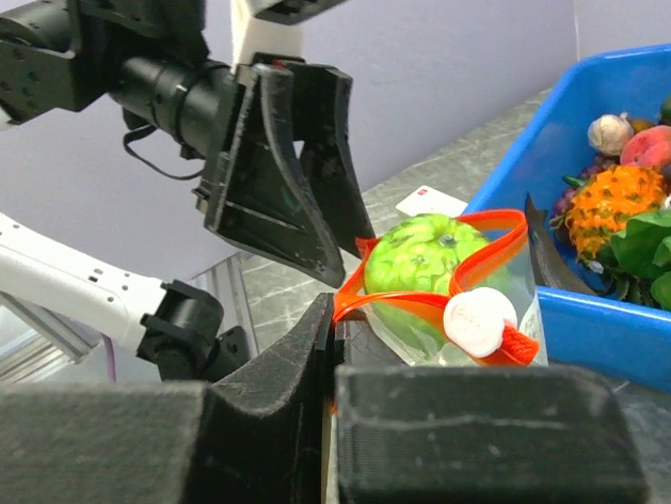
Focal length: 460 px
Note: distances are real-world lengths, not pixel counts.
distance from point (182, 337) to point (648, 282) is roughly 42 cm
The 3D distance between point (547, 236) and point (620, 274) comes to 10 cm.
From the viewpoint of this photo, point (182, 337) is 46 cm away.
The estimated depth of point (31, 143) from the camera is 63 cm.
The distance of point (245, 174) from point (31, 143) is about 52 cm.
